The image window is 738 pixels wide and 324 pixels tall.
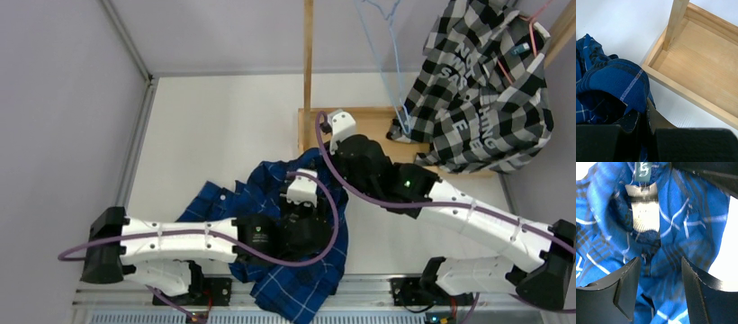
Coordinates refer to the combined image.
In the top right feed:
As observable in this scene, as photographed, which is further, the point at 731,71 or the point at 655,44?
the point at 731,71

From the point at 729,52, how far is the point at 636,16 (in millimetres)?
306

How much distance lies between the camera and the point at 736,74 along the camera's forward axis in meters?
0.393

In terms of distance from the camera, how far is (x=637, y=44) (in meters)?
0.400

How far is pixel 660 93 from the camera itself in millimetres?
375

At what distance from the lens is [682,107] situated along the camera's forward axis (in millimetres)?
372

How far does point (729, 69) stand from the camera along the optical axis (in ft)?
1.295

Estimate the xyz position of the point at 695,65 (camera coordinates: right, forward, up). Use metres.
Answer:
(0.111, 0.392, 0.045)

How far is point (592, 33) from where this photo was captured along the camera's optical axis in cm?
39.9

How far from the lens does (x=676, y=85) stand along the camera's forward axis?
0.331 m

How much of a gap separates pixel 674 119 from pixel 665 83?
10.4cm

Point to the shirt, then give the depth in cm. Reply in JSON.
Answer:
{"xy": [617, 84], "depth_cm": 11.1}

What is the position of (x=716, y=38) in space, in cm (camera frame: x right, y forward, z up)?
(17.9, 41.1, 13.0)

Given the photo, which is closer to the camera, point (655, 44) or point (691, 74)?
point (655, 44)

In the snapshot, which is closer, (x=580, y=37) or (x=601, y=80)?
(x=601, y=80)

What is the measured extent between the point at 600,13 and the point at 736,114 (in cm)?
50.6

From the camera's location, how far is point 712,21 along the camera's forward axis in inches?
14.96

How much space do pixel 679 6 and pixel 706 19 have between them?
20.1cm
